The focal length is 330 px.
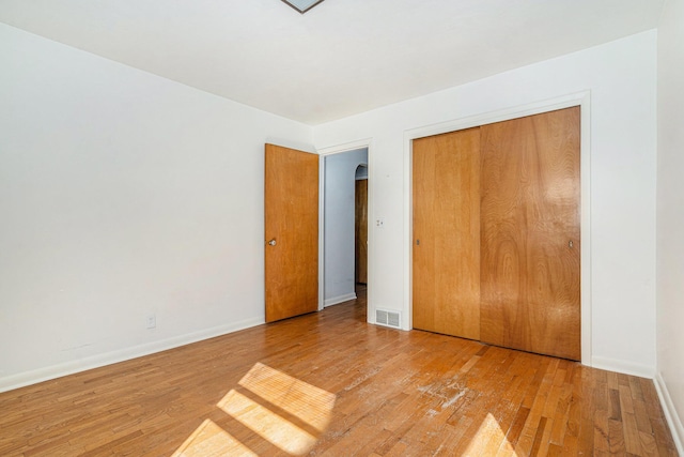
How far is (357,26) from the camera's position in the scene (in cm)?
233

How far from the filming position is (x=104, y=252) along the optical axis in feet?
9.03

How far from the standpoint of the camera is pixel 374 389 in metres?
2.31

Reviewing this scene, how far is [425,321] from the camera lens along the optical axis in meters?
3.62

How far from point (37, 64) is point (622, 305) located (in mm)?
4728

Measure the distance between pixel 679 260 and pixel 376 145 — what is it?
282 centimetres

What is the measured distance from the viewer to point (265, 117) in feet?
13.2

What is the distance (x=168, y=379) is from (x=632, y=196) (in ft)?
12.2

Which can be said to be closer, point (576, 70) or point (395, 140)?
point (576, 70)

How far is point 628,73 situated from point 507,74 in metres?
0.88

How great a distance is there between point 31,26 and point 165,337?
262cm

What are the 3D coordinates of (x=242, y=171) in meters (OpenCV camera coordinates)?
(-1.13, -0.64, 3.76)

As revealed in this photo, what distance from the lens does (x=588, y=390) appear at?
226 cm

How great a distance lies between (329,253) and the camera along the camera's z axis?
4.83 m

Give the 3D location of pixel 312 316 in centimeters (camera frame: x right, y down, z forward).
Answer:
(-38, 113, 428)

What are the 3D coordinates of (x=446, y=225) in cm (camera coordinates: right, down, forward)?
(109, -3, 348)

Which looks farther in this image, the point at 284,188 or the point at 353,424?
the point at 284,188

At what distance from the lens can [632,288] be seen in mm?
2473

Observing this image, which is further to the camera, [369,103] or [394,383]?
[369,103]

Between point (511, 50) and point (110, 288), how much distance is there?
383cm

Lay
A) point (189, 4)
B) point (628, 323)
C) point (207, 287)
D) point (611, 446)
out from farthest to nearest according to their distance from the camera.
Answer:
point (207, 287), point (628, 323), point (189, 4), point (611, 446)

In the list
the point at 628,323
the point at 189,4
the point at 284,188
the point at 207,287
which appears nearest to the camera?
the point at 189,4

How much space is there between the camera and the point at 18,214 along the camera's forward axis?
7.78 ft
